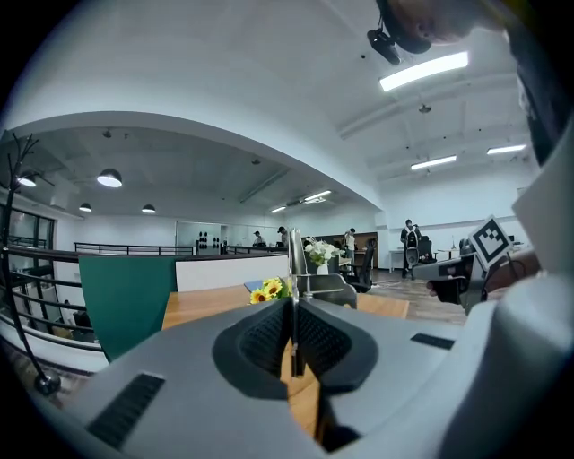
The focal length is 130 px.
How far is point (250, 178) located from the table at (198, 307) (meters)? About 4.62m
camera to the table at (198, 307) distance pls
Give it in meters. About 0.56m
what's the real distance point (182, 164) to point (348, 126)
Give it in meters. About 4.48m
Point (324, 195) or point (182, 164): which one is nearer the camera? Point (182, 164)
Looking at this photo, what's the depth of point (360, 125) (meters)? About 2.20m
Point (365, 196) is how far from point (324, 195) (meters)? About 2.20m
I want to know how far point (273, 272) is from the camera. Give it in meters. About 1.19m
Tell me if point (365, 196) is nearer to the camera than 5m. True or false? True
